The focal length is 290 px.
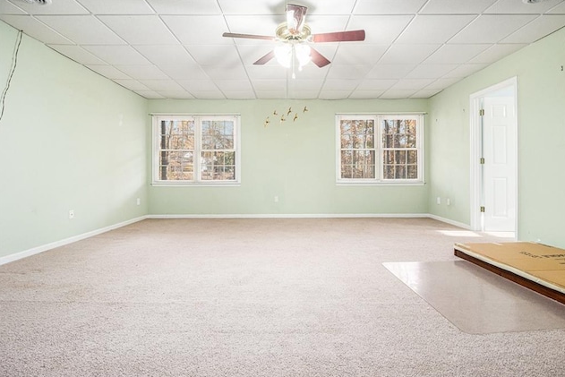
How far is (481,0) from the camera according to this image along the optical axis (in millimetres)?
2768

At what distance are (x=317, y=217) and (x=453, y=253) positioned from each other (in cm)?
331

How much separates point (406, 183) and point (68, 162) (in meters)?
6.14

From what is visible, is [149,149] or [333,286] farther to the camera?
[149,149]

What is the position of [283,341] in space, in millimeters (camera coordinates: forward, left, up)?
(1541, -5, -804)

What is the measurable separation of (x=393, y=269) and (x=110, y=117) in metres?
5.07

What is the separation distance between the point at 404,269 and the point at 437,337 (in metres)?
1.24

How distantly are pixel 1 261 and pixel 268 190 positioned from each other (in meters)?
4.34

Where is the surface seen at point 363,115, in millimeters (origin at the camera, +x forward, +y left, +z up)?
(6460, -1777, 1600)

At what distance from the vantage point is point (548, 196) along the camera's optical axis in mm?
3450

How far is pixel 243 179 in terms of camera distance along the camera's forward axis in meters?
6.45

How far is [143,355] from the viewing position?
1420mm

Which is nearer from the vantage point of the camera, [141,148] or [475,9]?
[475,9]

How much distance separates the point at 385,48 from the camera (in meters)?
3.83

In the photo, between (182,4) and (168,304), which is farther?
(182,4)

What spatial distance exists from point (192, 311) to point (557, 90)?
4.41 metres

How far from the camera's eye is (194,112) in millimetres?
6450

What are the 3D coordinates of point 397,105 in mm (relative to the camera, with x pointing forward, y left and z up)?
(6414, -2510, 1824)

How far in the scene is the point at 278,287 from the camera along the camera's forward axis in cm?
231

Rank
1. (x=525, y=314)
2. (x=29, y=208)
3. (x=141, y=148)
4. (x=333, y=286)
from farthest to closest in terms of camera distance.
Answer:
(x=141, y=148), (x=29, y=208), (x=333, y=286), (x=525, y=314)

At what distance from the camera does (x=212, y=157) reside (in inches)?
257

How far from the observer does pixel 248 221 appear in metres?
5.93

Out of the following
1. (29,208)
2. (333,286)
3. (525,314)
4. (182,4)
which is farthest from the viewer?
(29,208)
